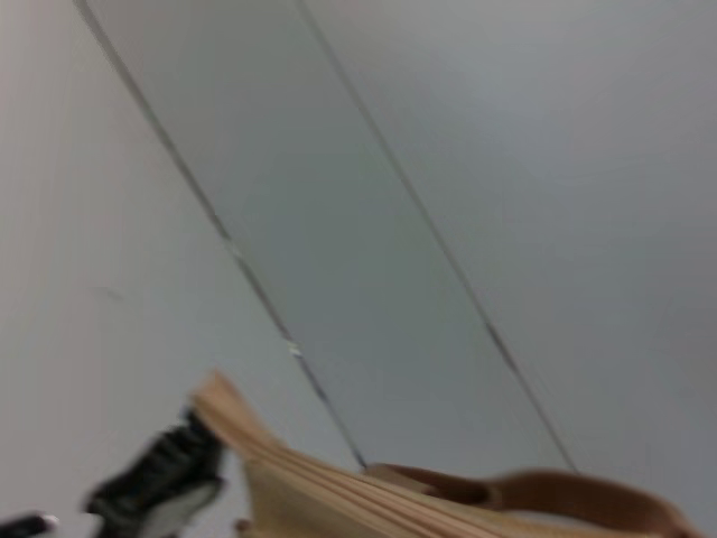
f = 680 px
### Is the spot at pixel (73, 365) in front of the spot at pixel (699, 169), as seen from the camera?
1: No
2: Yes
1

### Depth to the spot at pixel (212, 83), please.
1: 818 millimetres
2: 1553 millimetres
1

### What is the depth value of the spot at pixel (694, 415)?
1: 225 millimetres
2: 375 millimetres
3: 135 millimetres
4: 624 millimetres
4

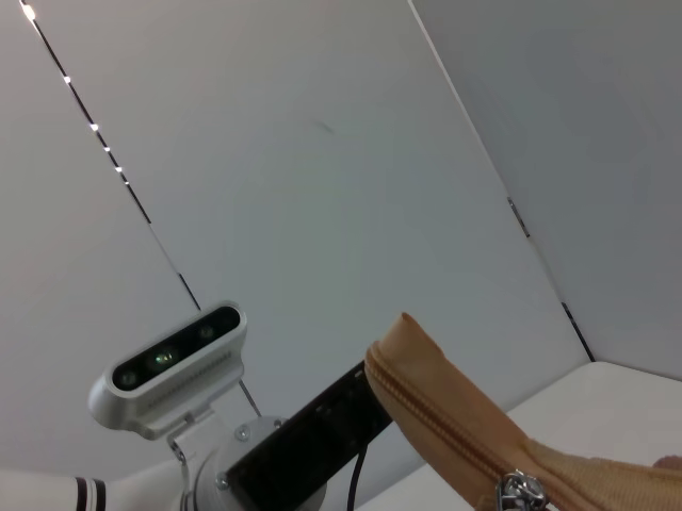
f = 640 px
### Is the spot at pixel (619, 429) in front of the spot at pixel (520, 362), as seen from the camera?
1: No
2: Yes
2

### Depth to the spot at pixel (361, 249), please.
1: 815 millimetres
2: 1229 millimetres
1

### What is the depth value of the spot at pixel (107, 475)?
1: 743 millimetres
2: 511 millimetres
3: 352 millimetres
1

